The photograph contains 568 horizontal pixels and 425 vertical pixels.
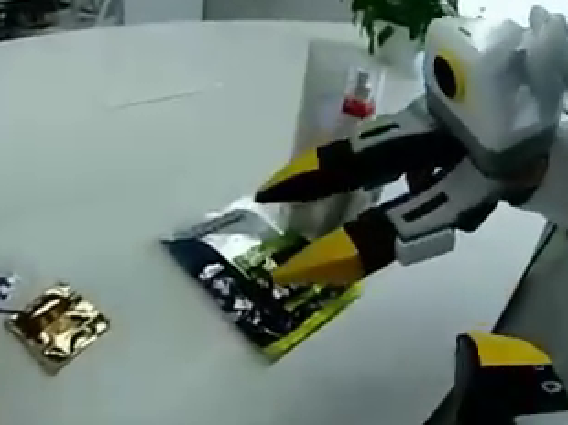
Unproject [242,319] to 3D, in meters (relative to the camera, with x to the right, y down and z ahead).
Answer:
(-0.029, 0.082, 0.288)

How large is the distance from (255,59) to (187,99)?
33.8 cm

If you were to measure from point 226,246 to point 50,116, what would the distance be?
0.364 metres

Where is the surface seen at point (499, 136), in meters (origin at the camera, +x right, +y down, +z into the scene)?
(0.106, -0.033, 0.165)

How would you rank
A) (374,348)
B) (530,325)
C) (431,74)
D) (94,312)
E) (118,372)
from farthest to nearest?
(530,325)
(374,348)
(94,312)
(118,372)
(431,74)

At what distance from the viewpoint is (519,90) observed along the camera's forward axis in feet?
0.513

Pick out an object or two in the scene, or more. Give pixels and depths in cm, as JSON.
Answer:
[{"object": "green-and-black packet", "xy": [261, 281], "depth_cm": 32.3}, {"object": "gold sachet", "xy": [55, 323], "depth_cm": 24.5}, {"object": "red cap", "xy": [361, 105], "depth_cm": 34.5}, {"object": "white tube", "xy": [325, 92], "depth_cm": 30.5}, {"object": "small dark sachet", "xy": [0, 286], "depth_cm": 25.1}, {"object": "white table", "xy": [87, 147], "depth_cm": 43.9}]

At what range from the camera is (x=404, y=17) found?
95.6 cm

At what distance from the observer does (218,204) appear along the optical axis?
15.84 inches

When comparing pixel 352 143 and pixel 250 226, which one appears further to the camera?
pixel 250 226

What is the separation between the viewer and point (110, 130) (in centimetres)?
48.2

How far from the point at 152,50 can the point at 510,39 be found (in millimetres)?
844

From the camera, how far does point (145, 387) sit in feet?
0.750

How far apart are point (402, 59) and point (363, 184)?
95.5 centimetres

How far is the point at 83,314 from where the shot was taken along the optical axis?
259mm

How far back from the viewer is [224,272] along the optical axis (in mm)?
322

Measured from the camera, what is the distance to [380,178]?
24.2cm

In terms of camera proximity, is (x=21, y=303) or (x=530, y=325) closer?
(x=21, y=303)
